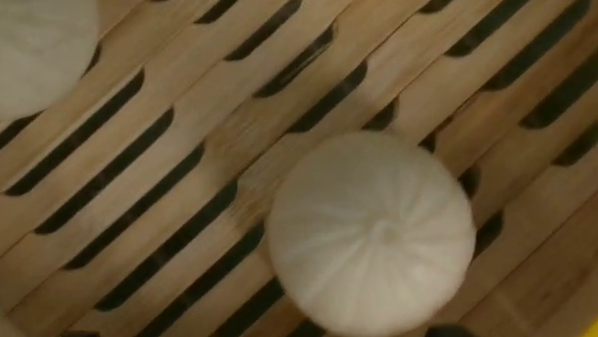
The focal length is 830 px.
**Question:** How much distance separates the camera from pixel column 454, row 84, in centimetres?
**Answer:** Depth: 24.6 centimetres.

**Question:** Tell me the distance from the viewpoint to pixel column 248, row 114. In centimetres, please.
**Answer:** 24.2 centimetres or so.

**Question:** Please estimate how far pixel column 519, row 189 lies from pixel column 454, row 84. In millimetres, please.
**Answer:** Approximately 35 millimetres.

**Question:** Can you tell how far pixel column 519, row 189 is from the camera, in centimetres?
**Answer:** It's 24.1 centimetres away.

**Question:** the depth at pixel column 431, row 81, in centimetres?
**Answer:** 24.6 centimetres.

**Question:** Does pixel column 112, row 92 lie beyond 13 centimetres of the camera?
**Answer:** Yes

